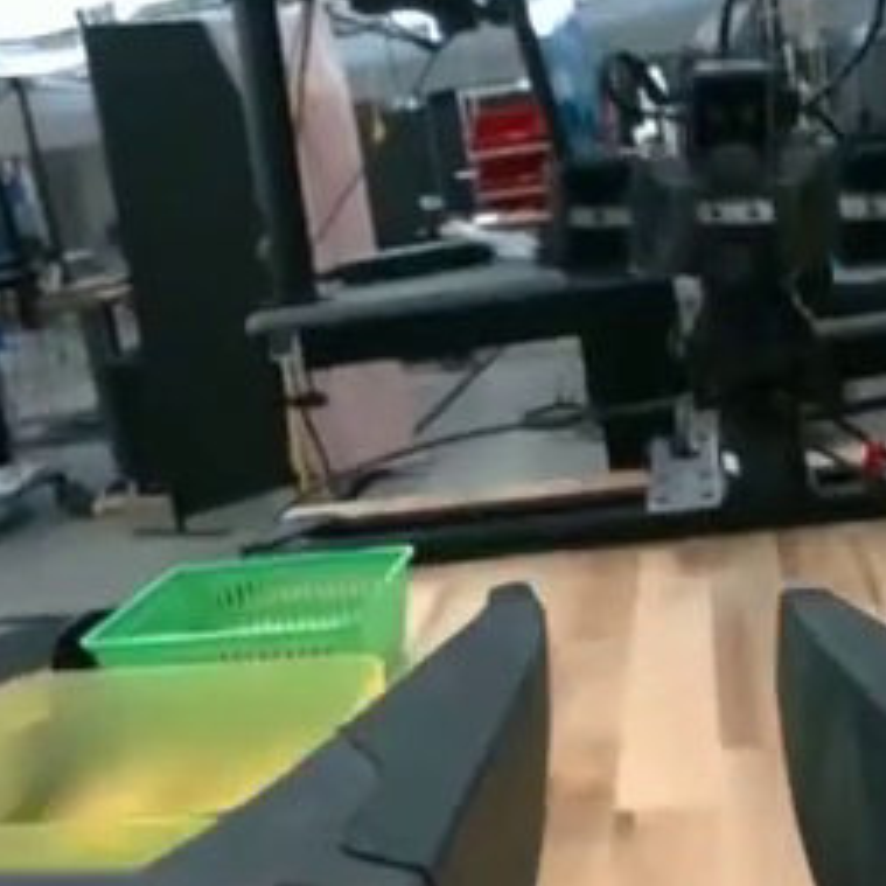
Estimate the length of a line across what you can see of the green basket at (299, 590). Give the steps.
Physical span ≈ 16.0 cm
Opposite edges: (129, 602), (405, 613)
Span in pixels = √((405 − 129)² + (613 − 602)²) = 276 px
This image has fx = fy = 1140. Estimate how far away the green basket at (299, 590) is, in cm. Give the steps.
Distance = focal length × physical span ÷ span in pixels = 1140 × 16.0 ÷ 276 = 66.1 cm
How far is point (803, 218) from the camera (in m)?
0.57
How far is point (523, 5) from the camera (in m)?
1.24
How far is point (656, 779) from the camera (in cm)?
48.2
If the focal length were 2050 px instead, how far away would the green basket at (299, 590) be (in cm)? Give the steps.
Distance = focal length × physical span ÷ span in pixels = 2050 × 16.0 ÷ 276 = 118.8 cm
